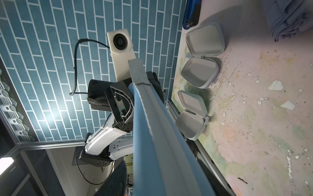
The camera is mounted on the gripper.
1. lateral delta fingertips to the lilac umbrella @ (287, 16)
Right 17.6 centimeters
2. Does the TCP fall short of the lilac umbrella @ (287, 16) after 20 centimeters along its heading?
No
